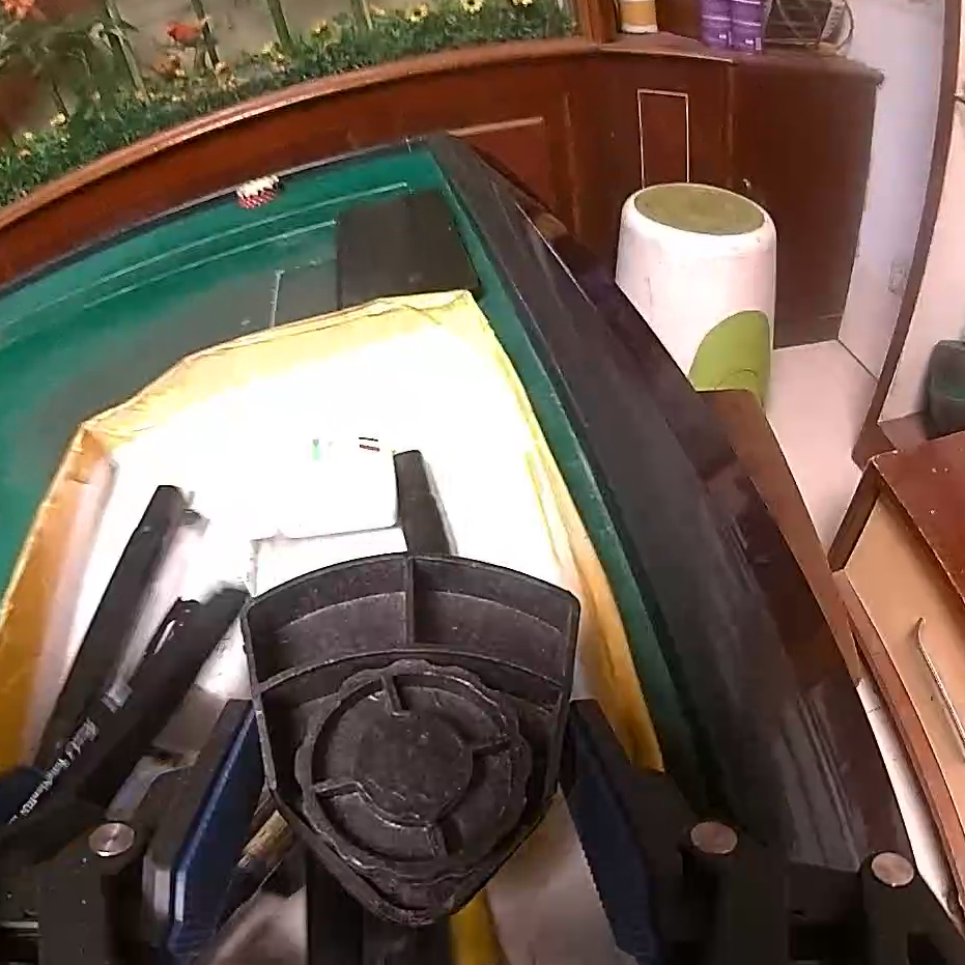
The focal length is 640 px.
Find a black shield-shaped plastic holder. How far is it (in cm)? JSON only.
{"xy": [413, 686], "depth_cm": 11.2}
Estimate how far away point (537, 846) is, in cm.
14.4
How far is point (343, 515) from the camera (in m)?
0.226
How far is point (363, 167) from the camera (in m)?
0.493
